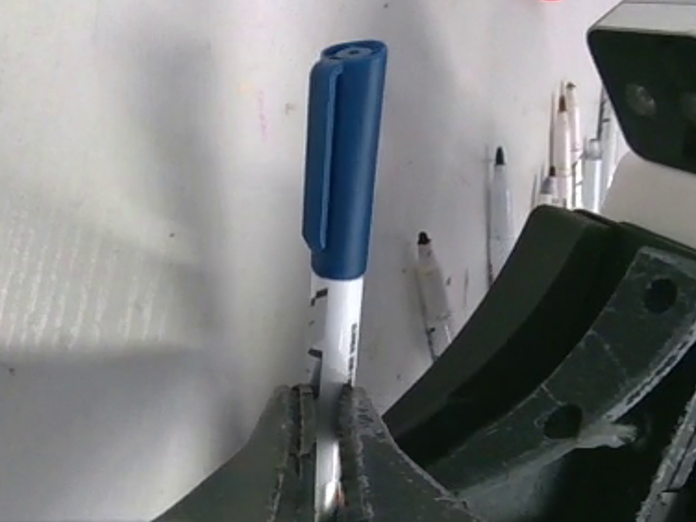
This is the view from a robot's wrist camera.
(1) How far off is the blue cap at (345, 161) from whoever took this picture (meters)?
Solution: 0.125 meters.
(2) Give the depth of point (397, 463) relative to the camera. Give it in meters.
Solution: 0.100 meters.
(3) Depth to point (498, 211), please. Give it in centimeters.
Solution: 28.4 centimeters.
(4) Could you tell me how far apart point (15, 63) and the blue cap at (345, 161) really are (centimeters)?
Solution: 5.5 centimeters.
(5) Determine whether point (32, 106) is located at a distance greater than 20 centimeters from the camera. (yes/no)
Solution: No.
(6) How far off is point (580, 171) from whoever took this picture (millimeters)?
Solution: 378 millimeters.
